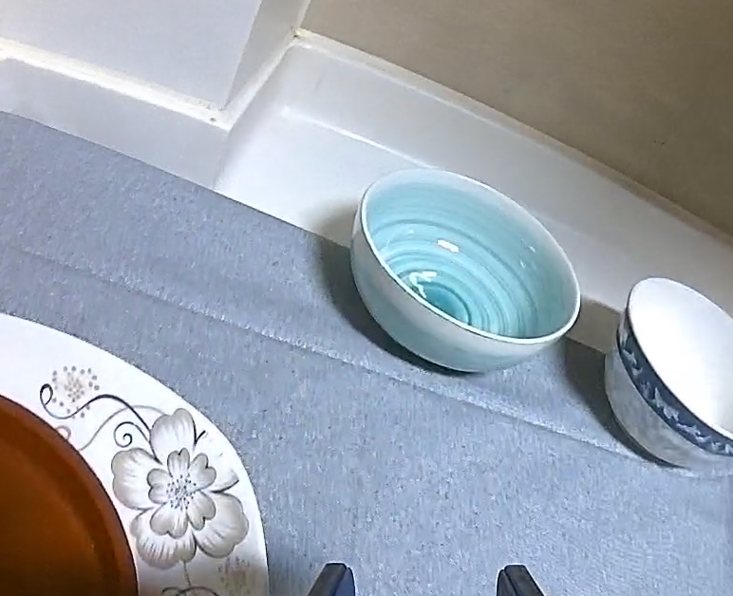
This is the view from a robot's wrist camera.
| the point at (130, 337) range from camera | 29.2 cm |
| the point at (553, 405) camera distance | 36.8 cm |
| the point at (11, 64) range from camera | 33.6 cm |
